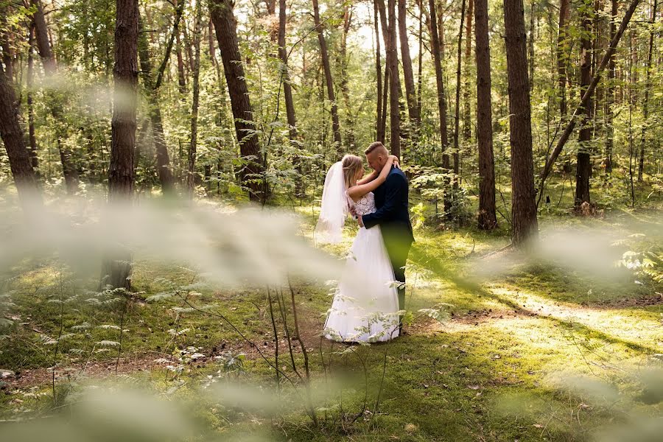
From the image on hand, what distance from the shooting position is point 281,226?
4582 mm

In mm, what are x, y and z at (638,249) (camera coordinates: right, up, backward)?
(2933, -271, -4609)

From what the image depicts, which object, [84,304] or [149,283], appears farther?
[149,283]

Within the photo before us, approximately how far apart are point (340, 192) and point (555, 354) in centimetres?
306

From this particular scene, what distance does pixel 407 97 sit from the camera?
698 inches

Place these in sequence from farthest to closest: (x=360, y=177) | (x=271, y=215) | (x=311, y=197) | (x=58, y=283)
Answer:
(x=311, y=197) > (x=58, y=283) > (x=360, y=177) > (x=271, y=215)

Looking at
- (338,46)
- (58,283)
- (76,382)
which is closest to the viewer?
(76,382)

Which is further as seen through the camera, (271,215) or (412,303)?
(412,303)

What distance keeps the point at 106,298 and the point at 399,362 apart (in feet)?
12.8

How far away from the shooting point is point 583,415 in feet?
13.2

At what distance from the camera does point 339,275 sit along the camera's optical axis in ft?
24.2

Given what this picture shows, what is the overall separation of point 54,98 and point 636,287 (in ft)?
51.9

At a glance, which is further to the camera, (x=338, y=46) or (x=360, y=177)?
(x=338, y=46)

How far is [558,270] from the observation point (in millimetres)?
9023

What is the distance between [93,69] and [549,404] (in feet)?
46.1

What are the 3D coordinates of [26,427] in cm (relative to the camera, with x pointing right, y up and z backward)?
(-207, -141, -328)

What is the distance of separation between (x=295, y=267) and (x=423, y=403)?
11.5 feet

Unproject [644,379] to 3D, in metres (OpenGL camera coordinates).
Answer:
(1.68, -0.85, -2.59)

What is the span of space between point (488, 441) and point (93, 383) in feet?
11.2

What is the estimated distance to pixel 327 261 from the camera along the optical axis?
9.42 m

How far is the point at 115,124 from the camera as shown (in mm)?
6789

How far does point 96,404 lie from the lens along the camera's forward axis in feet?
11.8

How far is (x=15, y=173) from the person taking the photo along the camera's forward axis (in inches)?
332
